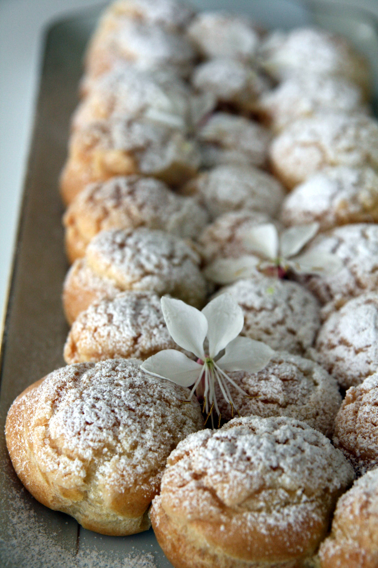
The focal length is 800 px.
From the lens, the baked pastry crust near (99, 441) is about 225 millimeters away.
The nearer to the camera, of the white flower near (274, 254) and the point at (129, 476), is the point at (129, 476).
As for the point at (349, 192) and the flower petal near (173, 367), the farther away is the point at (349, 192).
Of the point at (309, 304) and the point at (69, 427), the camera is farther from the point at (309, 304).
distance from the baked pastry crust near (99, 441) to the flower petal near (173, 367) is roughly 32 millimeters
Going straight from the white flower near (274, 254) to the point at (309, 304) covers 24 millimeters.
Measured in 3D, the distance from the point at (349, 192) to the point at (129, 476) is 152 millimeters.
